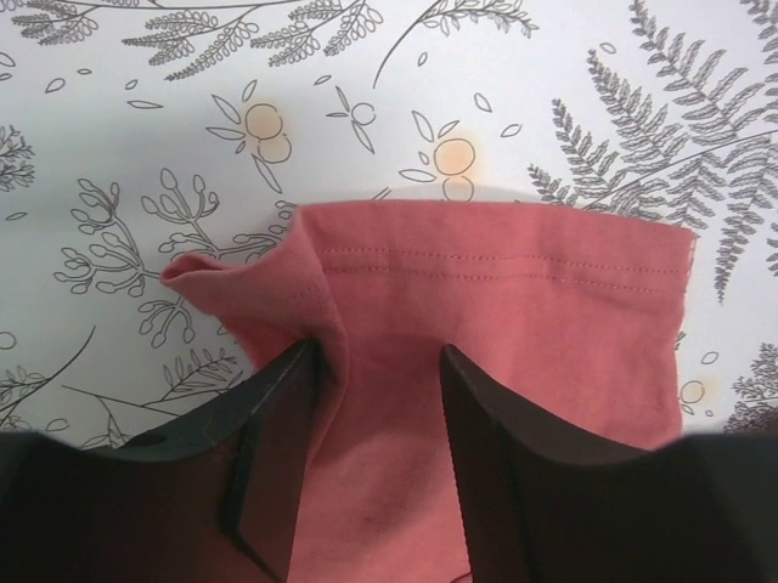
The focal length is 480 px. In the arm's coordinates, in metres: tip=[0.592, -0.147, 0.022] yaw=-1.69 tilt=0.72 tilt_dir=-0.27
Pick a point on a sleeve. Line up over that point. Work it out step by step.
Sleeve: pixel (512, 304)
Spot straight below the gripper: (373, 349)
Gap right in the picture: about 0.045 m
Gap up in the picture: about 0.014 m
Picture right, in the arm's axes = (cos(yaw), sin(yaw)) = (cos(-1.69), sin(-1.69)) = (-0.119, -0.993)
Picture up, in the arm's axes = (-sin(yaw), cos(yaw)) = (0.993, -0.119)
Move = gap right * picture right + gap up * picture up = 0.045 * (-0.119, -0.993) + 0.014 * (0.993, -0.119) = (0.009, -0.046) m
Target = tip + move = (0.592, -0.147) + (0.009, -0.046) = (0.601, -0.193) m
Length of the move = sqrt(0.009^2 + (-0.046)^2) = 0.047 m
Lined up to begin with (within 0.02 m)? 0.047 >= 0.02, so no
